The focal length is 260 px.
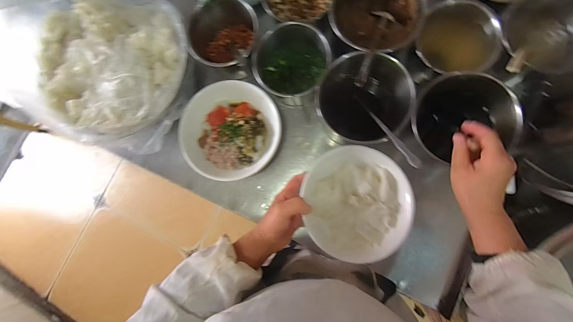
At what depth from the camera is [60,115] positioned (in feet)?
1.604

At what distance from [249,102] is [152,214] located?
1.202 m

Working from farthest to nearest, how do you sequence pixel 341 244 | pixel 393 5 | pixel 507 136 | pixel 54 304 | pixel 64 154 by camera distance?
pixel 64 154, pixel 54 304, pixel 393 5, pixel 507 136, pixel 341 244

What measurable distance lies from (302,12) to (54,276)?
5.937 ft

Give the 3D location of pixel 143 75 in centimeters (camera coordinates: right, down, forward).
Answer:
(-27.0, -16.2, 48.5)

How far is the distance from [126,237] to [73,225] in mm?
297

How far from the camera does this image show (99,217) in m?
1.436

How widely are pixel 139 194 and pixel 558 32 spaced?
1.632 m

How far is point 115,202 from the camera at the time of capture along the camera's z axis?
1.410 metres

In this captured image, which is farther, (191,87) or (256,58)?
(191,87)

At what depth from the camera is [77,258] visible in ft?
4.721

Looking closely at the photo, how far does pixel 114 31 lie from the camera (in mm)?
505

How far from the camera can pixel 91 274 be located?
1.435 m

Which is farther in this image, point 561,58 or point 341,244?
point 561,58

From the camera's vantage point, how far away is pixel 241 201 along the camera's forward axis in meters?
0.530

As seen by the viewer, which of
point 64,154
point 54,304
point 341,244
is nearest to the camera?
point 341,244

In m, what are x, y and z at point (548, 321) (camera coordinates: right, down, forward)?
(0.256, 0.157, 0.251)

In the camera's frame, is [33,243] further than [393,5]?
Yes

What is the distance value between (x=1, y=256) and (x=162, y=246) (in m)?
0.792

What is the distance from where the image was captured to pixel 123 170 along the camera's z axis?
1.386 metres

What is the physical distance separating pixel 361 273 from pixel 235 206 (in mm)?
268

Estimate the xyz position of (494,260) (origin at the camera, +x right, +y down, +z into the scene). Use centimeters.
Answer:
(24.1, 11.6, 29.8)

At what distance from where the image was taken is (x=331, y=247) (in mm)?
377
